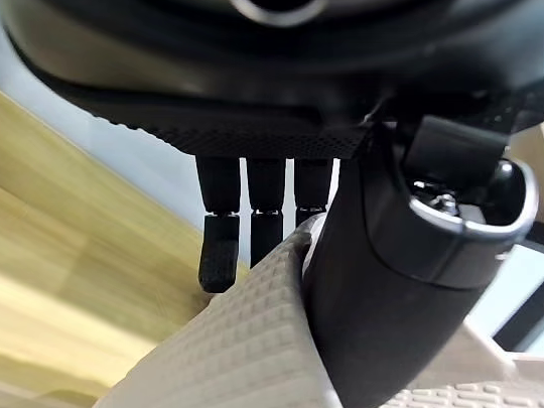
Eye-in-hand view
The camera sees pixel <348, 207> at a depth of 2.6 inches.
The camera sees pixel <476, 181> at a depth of 2.2 inches.
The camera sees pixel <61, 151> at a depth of 13.7 inches.
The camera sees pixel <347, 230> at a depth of 2.6 inches.
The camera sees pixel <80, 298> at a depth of 10.8 inches.
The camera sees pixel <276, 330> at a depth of 2.8 inches.
